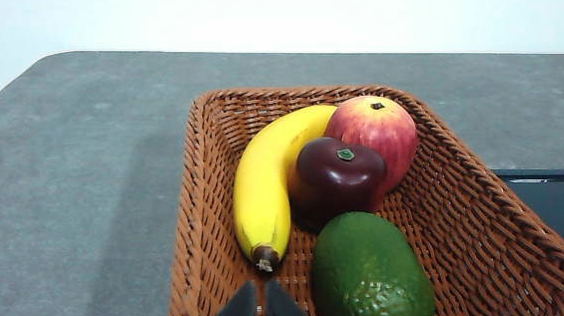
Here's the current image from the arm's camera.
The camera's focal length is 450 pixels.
Q: Is more or less of the wicker basket @ (196, 244) found on the photo's right half than on its left half?
A: Less.
Q: Going left to right through the image, is the banana the first of the banana and the red apple you would count?
A: Yes.
Q: Suppose this photo were printed on window glass so it reads correctly from indoors. Seen from indoors, is the red apple to the left or right of the banana?
A: Right.
Q: A card covers exactly one half of the image, right or left. Which half must it be if the avocado is hidden?
A: Right.
Q: After giving the photo a quarter turn to the left, is the gripper below or above the avocado?
A: Below.
